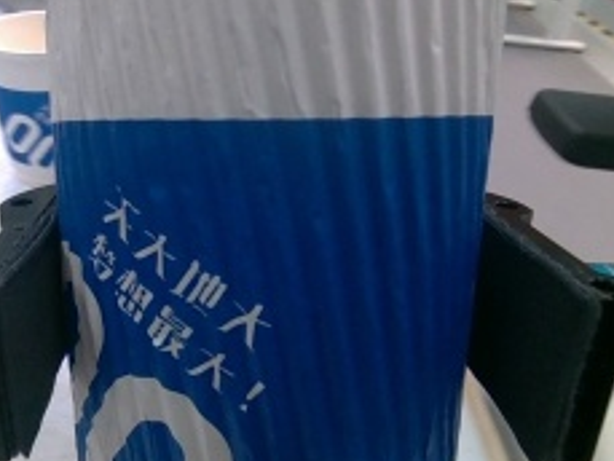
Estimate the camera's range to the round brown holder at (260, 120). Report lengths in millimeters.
No round brown holder in view
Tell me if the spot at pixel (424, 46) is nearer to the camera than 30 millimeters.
No
